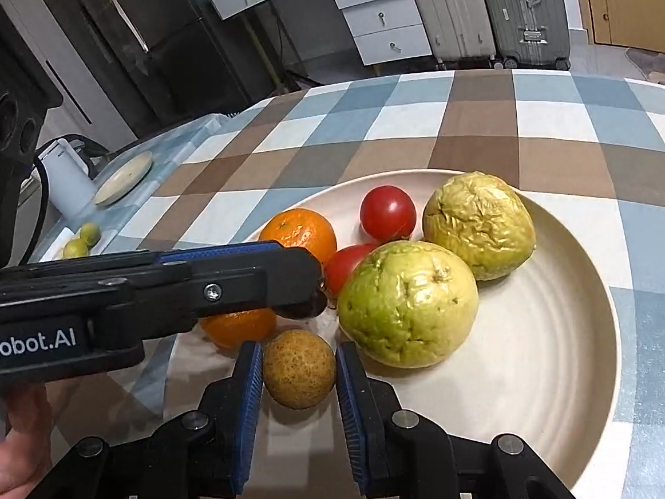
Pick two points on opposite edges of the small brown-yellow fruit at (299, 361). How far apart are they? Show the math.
Physical size: about 2.7 cm
Endpoints: (299, 330), (299, 409)
Size in pixels = 409 - 330 = 79 px
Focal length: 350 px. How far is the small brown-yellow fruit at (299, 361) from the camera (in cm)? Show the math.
Distance from the camera = focal length * physical size / size in pixels = 350 * 2.7 / 79 = 12.0 cm
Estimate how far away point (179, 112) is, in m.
2.24
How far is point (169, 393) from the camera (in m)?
0.15
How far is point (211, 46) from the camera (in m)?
1.63
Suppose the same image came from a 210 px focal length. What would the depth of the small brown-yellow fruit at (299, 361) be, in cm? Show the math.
Distance from the camera = focal length * physical size / size in pixels = 210 * 2.7 / 79 = 7.2 cm
